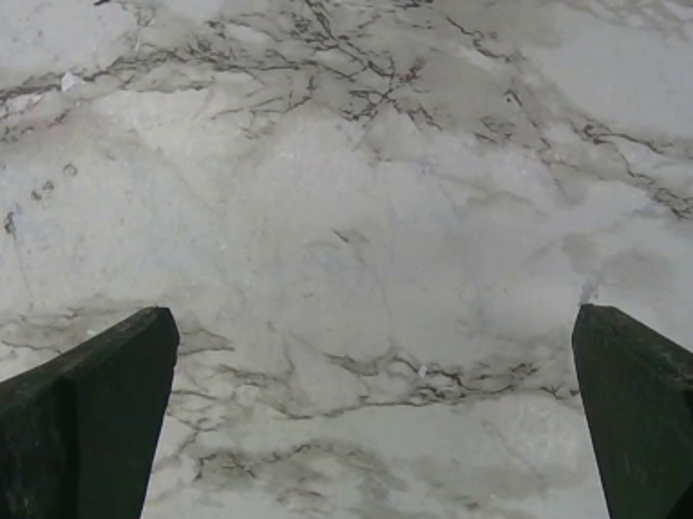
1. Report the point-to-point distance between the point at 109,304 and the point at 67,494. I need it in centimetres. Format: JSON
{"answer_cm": 21.3}
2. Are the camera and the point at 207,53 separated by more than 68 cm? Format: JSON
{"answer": false}
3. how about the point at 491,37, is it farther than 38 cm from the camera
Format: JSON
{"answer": false}
